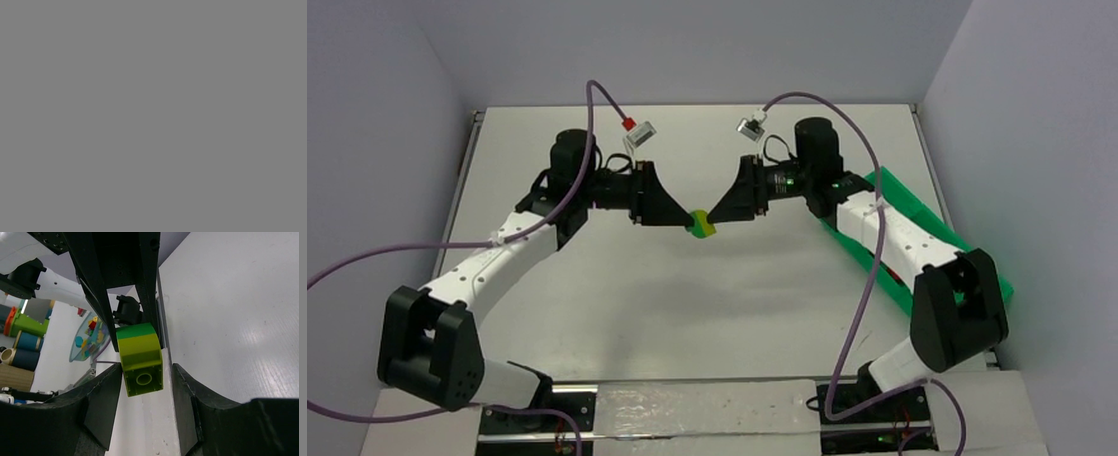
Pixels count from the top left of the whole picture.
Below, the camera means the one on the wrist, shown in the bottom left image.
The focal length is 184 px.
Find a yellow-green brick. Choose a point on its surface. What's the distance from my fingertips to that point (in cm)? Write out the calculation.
Where the fingertips would meet: at (146, 365), depth ≈ 14.9 cm
Yellow-green brick: at (139, 358), depth ≈ 13.9 cm
Forward = object depth - fingertip depth = 13.9 - 14.9 = -1.0 cm
Right of the fingertips ≈ -0.5 cm
Down from the fingertips ≈ -0.7 cm
Distance = √(forward² + right² + down²) = √((-1.0)² + (-0.5)² + (-0.7)²) = 1.3 cm
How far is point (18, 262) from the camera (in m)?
0.331
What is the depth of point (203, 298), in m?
0.465
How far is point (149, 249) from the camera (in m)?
0.142
